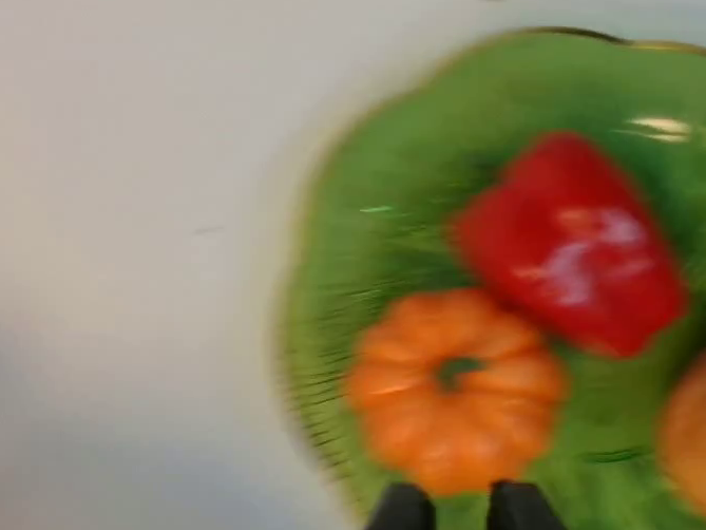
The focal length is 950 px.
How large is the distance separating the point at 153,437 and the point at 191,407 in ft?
0.07

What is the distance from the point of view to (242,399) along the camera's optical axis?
1.384ft

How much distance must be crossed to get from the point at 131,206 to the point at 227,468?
0.13 meters

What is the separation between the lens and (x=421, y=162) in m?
0.41

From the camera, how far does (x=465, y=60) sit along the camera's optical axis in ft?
1.44

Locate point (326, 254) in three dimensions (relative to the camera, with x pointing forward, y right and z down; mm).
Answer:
(423, -11, -4)

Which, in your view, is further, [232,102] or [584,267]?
[232,102]

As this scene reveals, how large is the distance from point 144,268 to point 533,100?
7.55 inches

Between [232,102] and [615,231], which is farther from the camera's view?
[232,102]

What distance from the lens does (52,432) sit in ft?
1.42

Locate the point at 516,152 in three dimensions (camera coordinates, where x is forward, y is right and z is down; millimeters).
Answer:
(417, 72, -49)

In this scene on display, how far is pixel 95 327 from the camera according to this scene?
44.5cm

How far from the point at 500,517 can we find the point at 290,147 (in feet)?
1.19

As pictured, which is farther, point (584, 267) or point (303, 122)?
point (303, 122)

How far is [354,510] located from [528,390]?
0.10 metres

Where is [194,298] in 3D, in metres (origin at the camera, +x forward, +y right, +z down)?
(0.440, -0.071, 0.015)

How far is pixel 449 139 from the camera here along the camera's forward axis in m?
0.41

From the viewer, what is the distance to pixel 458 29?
454 millimetres

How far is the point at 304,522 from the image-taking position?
15.78 inches

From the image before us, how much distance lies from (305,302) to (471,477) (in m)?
0.11

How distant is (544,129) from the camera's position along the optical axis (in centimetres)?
41.4
